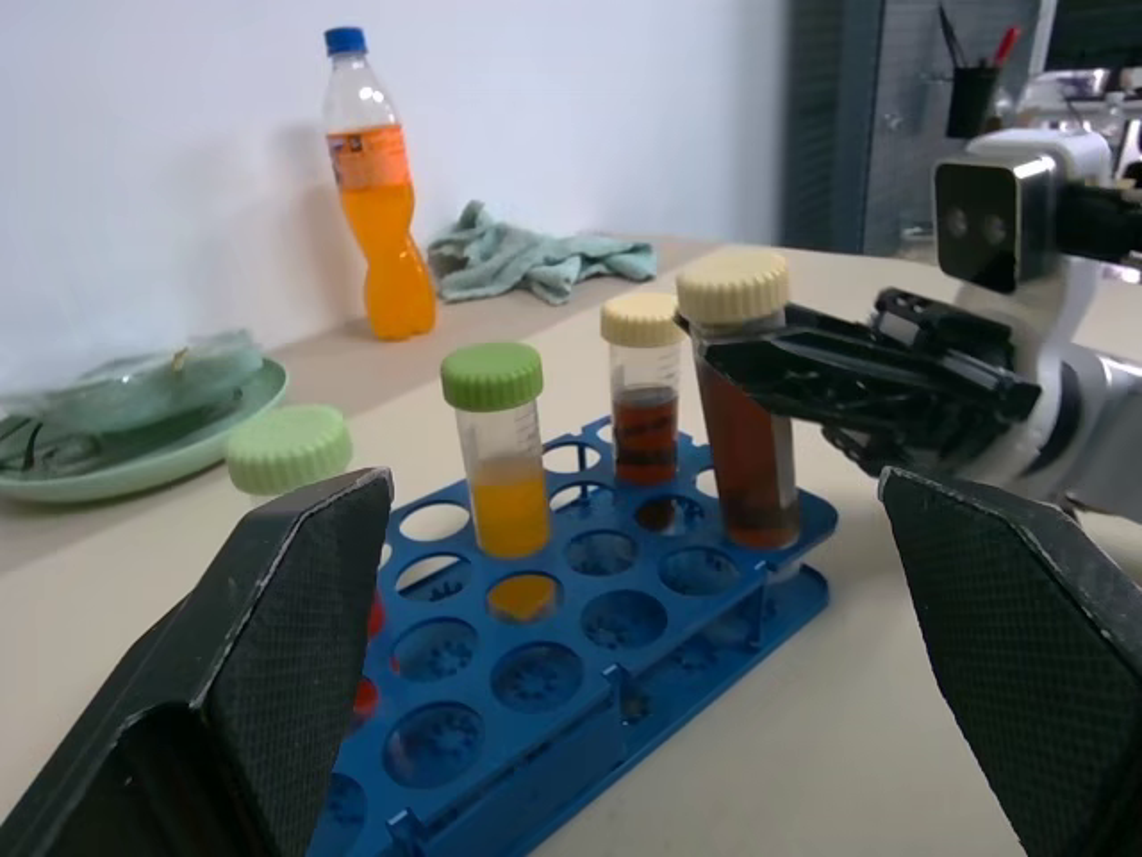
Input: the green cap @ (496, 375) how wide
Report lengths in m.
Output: 0.032 m
